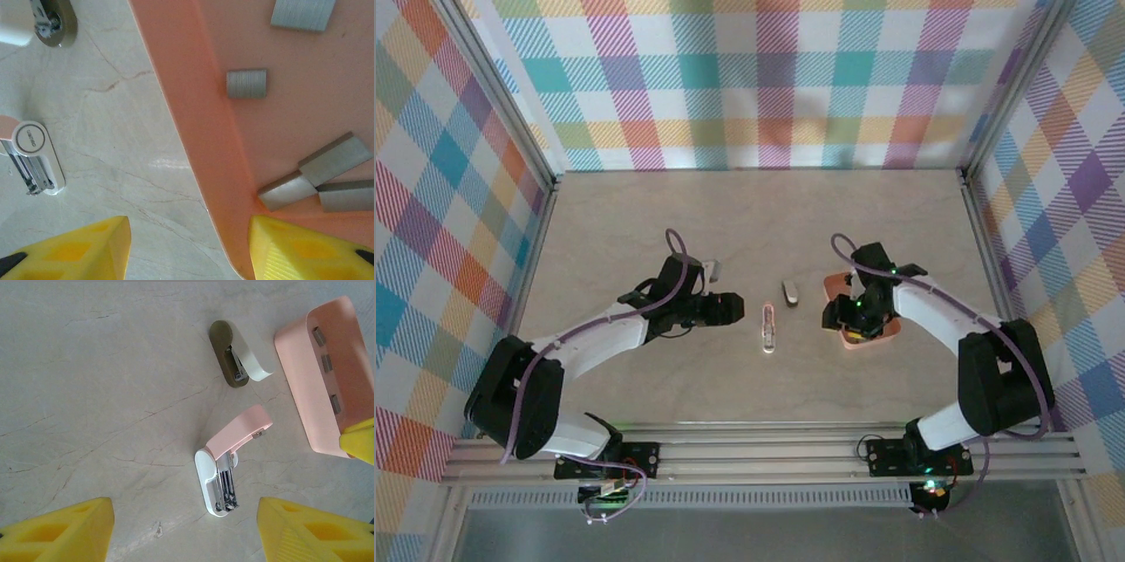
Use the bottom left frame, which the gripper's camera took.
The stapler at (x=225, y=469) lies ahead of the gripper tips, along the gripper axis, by 0.088 metres.
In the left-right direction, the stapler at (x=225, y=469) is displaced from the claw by 0.035 metres to the right.
